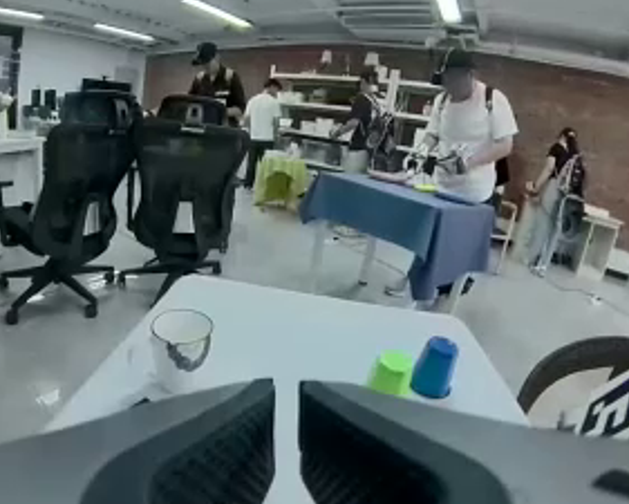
More than 3 m between the camera and pixel (x=39, y=75)? Return JSON. -> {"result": true}
Give me the depth of pixel (x=200, y=260). Report lengths in m. Roughly is fine. Return JSON. -> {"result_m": 1.6}
how much farther is pixel (x=144, y=41) compared to pixel (x=90, y=368)
Report lengths in m. Roughly is fine. Return JSON. -> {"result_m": 3.7}
What's the range from the camera to pixel (x=318, y=16) in m? Roughly is fine. Return JSON. -> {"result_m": 4.3}
